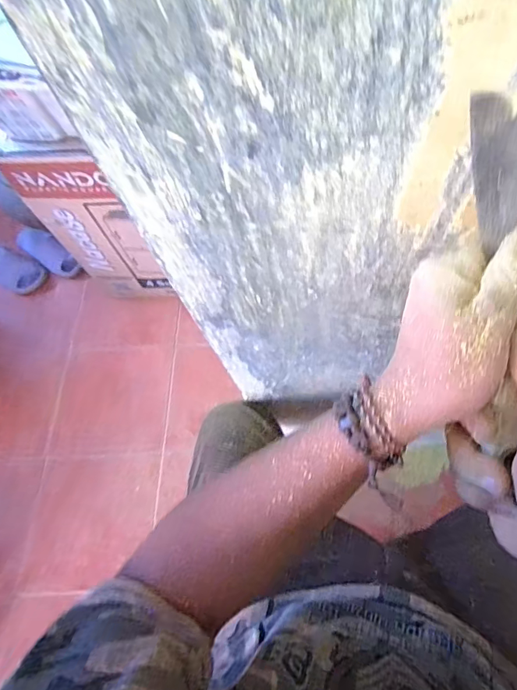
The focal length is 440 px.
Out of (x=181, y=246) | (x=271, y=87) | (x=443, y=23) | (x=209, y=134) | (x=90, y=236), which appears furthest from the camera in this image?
(x=90, y=236)

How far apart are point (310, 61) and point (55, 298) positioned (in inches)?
56.77

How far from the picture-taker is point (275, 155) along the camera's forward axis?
232 millimetres

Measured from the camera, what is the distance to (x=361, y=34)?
16.9cm

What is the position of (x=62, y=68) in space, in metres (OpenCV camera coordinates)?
(-0.082, -0.121, 0.196)

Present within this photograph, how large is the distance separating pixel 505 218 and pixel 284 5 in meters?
0.140

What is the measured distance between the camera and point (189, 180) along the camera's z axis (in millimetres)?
255

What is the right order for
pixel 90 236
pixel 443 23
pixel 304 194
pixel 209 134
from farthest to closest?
1. pixel 90 236
2. pixel 304 194
3. pixel 209 134
4. pixel 443 23

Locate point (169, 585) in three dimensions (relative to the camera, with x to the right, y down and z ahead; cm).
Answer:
(-4.8, 13.9, 28.2)

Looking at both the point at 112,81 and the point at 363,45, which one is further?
the point at 112,81

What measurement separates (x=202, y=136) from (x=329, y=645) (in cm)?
38.0

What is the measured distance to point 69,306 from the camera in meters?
1.455

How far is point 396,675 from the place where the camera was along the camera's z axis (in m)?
0.334

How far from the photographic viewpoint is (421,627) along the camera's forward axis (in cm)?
41.8

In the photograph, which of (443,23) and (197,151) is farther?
(197,151)

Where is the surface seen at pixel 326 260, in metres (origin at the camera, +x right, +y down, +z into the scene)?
(0.054, -0.067, 0.326)

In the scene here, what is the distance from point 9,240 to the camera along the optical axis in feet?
5.319

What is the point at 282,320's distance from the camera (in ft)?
1.386

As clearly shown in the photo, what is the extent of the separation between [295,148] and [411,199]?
8.5 cm

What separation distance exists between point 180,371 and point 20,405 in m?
0.445

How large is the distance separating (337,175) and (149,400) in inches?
44.63

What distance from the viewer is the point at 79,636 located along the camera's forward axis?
0.276m

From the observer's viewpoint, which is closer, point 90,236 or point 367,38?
point 367,38
